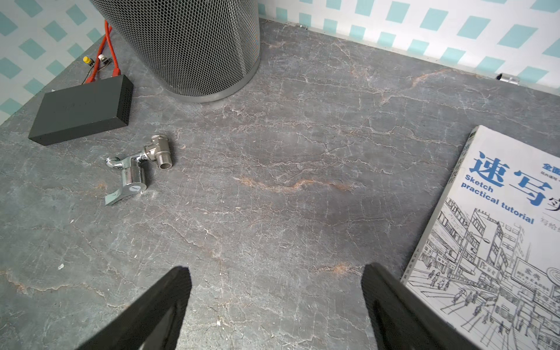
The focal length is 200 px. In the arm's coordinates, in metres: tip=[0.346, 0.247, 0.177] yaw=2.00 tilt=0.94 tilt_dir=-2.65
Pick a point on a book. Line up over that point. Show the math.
Book: at (500, 231)
Where the gripper would land: (288, 279)
Offset right in the image: about 0.265 m
Offset up in the image: about 0.053 m
Image right, in the arm's axes = (cos(yaw), sin(yaw)) = (cos(2.00), sin(2.00)) = (-0.416, 0.909)
Image up, in the arm's axes = (-sin(yaw), cos(yaw)) = (-0.909, -0.416)
Move = offset right * image right + offset up * image up = 0.265 * (-0.416, 0.909) + 0.053 * (-0.909, -0.416) = (-0.158, 0.219) m
New position = tip + move = (0.346, 0.247) + (-0.158, 0.219) = (0.188, 0.466) m
Length of the move = sqrt((-0.158)^2 + 0.219^2) = 0.270 m
Lined up already (within 0.02 m)? 0.270 >= 0.02, so no
